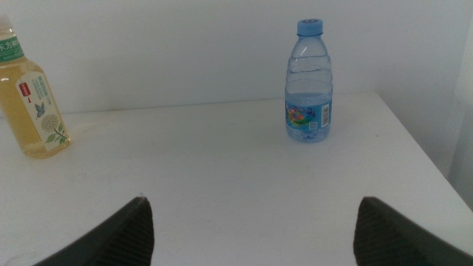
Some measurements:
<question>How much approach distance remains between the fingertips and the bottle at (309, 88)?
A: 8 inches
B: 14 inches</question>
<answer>B</answer>
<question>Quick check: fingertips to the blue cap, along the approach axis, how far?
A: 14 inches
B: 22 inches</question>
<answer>A</answer>
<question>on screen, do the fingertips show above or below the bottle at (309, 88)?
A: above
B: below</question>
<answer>B</answer>
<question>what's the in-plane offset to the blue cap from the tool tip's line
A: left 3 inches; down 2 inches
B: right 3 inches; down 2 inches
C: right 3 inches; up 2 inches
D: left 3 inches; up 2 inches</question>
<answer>C</answer>
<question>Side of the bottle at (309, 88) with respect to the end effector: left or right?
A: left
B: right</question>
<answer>B</answer>
